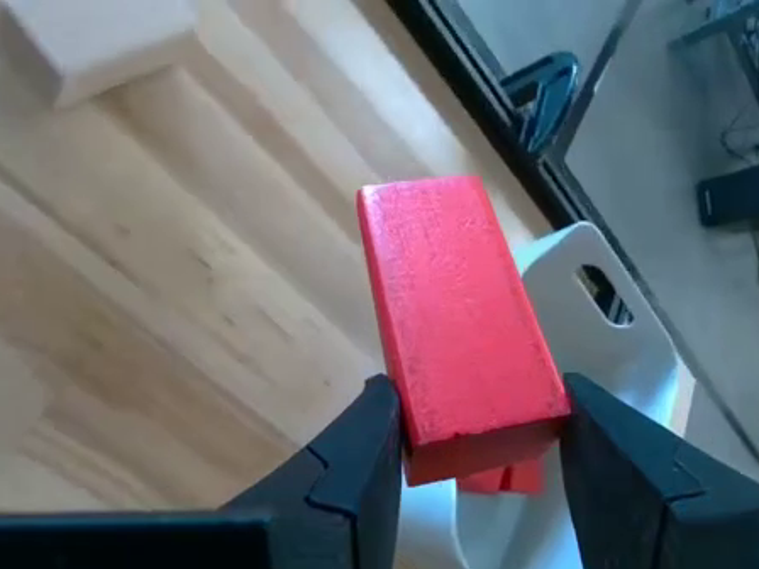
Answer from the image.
### Given the plain wood block located at (82, 44) and the red block located at (470, 363), return the one farther from the camera. Answer in a sentence.
The plain wood block is the farther one.

### Quick check: width of the red block located at (470, 363) (inches)? Tell me briefly.
Around 1.2 inches, I'd say.

### How much length does the red block located at (470, 363) have (inches)? Tell me briefly.
2.5 inches or so.

